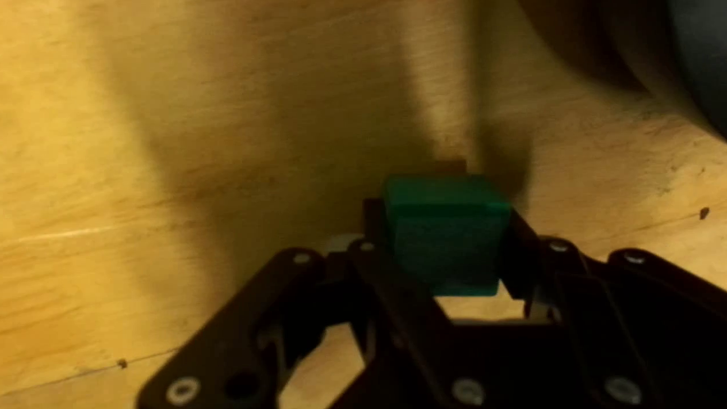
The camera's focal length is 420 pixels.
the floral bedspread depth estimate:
not found
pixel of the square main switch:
no square main switch visible
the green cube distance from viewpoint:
0.150 meters
